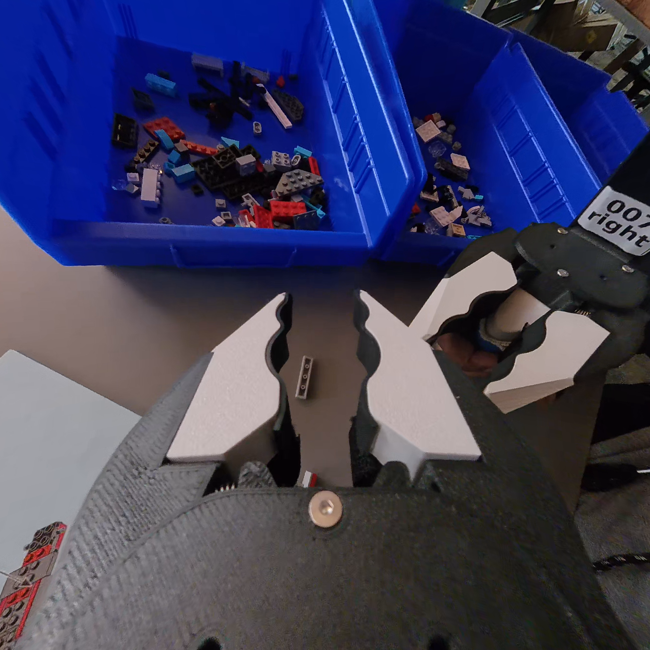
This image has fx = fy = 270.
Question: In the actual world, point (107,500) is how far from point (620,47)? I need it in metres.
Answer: 3.690

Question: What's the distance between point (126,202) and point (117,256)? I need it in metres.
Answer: 0.079

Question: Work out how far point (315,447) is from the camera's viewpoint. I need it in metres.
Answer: 0.196

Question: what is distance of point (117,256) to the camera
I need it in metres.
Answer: 0.166

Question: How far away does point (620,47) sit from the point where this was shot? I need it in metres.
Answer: 2.051

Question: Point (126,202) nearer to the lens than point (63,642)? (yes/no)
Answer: No.

